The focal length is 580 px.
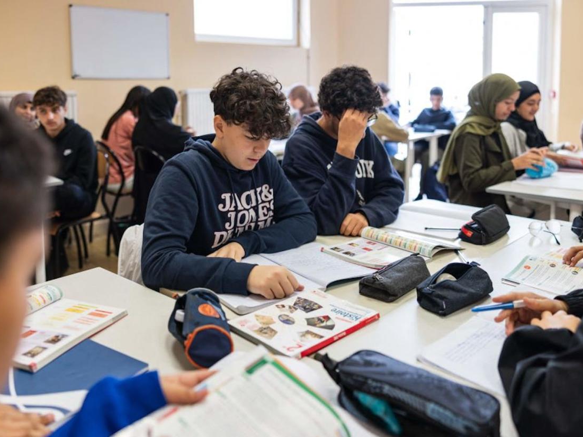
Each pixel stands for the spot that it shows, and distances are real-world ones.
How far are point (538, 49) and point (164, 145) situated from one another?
5570 millimetres

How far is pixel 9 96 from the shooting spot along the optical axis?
4281mm

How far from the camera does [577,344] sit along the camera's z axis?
874 millimetres

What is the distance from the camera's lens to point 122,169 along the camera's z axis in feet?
13.3

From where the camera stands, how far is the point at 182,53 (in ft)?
17.9

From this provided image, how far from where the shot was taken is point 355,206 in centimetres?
225

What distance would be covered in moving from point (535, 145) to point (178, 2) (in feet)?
11.4

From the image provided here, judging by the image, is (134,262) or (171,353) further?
(134,262)

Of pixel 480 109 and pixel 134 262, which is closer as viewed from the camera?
pixel 134 262

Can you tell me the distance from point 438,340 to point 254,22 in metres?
5.73

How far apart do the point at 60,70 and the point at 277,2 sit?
2917mm

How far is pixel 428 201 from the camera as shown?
8.49 ft

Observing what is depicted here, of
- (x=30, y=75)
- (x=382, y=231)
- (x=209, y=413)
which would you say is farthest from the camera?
(x=30, y=75)

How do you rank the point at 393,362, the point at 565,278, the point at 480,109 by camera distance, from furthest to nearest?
the point at 480,109
the point at 565,278
the point at 393,362

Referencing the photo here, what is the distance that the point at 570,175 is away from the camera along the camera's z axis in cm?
318

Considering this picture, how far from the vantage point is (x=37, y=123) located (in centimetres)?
364

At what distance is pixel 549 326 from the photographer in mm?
1071

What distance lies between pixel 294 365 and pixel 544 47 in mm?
7607

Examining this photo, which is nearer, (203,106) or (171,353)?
(171,353)

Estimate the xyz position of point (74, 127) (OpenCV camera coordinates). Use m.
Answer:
(-1.37, -0.58, 3.63)

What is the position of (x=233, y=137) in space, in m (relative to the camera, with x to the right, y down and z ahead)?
(-0.17, -0.24, 1.69)

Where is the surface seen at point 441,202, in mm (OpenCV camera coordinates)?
(649, -68, 2513)

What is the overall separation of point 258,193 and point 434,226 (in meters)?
0.68
